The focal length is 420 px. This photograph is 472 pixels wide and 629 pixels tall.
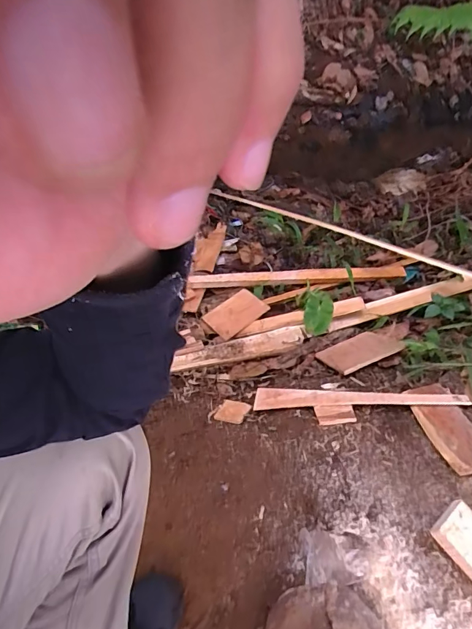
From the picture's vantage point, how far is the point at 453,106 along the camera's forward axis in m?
2.22

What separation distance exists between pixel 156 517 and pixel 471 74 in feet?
8.67

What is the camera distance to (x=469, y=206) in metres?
1.38

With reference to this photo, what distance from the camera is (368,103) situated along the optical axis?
2100 millimetres

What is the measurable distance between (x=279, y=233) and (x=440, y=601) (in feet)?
3.43

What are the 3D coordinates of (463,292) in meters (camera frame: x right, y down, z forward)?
(0.573, -0.055, 1.058)

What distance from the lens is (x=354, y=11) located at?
2144 millimetres

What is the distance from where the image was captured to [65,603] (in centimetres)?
36.5

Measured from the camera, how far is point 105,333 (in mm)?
184

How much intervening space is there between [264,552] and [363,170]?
167.7cm

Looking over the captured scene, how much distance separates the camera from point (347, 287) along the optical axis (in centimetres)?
121.4

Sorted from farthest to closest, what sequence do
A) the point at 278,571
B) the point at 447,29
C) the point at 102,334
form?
the point at 447,29 → the point at 278,571 → the point at 102,334

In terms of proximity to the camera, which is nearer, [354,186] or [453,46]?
[354,186]

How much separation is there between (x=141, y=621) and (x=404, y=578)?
0.37m

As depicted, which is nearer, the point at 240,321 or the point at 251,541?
the point at 251,541

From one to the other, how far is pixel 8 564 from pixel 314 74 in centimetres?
235.2

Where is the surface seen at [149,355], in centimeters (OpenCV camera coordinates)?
(-4.7, 2.3, 22.9)

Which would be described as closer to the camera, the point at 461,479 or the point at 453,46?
the point at 461,479

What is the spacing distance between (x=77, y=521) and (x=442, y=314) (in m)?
0.93

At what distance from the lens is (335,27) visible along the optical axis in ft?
7.11

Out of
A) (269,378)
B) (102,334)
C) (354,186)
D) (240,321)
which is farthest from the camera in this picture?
(354,186)

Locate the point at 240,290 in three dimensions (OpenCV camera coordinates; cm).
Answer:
(1.3, -6.6, 117.1)

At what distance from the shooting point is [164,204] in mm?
64
